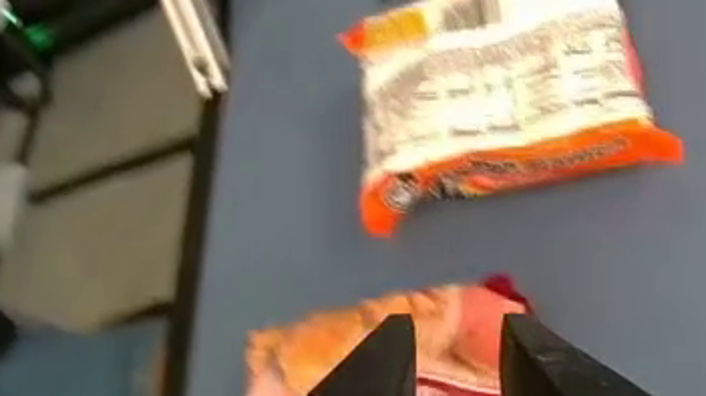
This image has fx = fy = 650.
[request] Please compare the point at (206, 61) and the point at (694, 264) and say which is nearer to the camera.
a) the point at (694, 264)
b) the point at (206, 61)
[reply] a
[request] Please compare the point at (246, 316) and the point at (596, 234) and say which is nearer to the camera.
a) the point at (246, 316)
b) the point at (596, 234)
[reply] b
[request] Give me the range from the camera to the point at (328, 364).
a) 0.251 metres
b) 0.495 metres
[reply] a
